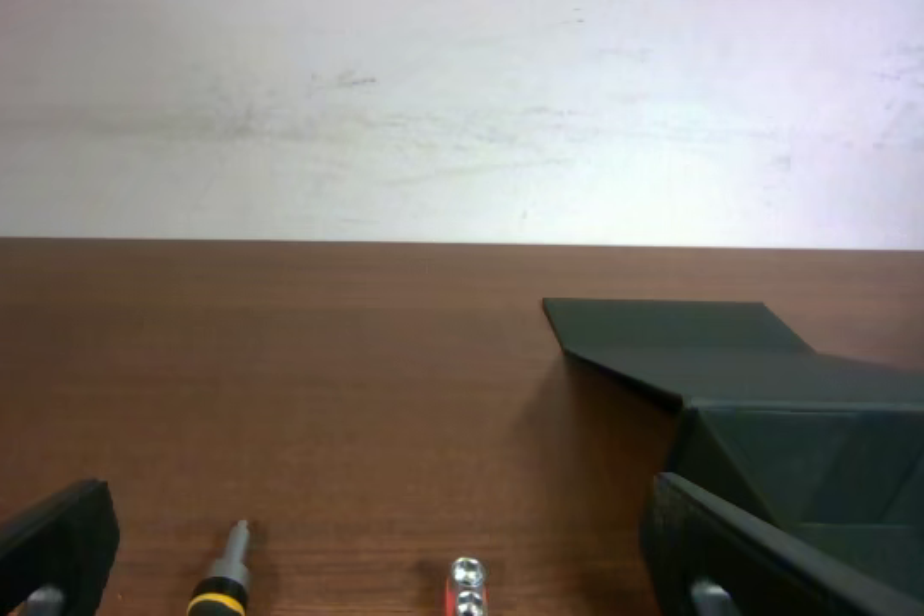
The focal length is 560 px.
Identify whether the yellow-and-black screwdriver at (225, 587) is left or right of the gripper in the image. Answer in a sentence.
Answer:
Horizontally, the yellow-and-black screwdriver at (225, 587) is offset from the gripper to the left.
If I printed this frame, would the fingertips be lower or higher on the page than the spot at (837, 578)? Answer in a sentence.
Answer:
The fingertips are higher in the frame.
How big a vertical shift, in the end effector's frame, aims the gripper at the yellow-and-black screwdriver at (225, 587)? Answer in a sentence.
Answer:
Seen from the wrist camera, the yellow-and-black screwdriver at (225, 587) sits off the gripper axis vertically, at 14.2 cm down.
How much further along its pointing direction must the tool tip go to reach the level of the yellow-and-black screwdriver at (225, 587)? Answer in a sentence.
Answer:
The axial distance from the jaws to the yellow-and-black screwdriver at (225, 587) is 9.2 cm.
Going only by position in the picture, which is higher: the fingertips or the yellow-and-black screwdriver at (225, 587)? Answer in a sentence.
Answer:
In the picture, the fingertips appear higher than the yellow-and-black screwdriver at (225, 587).
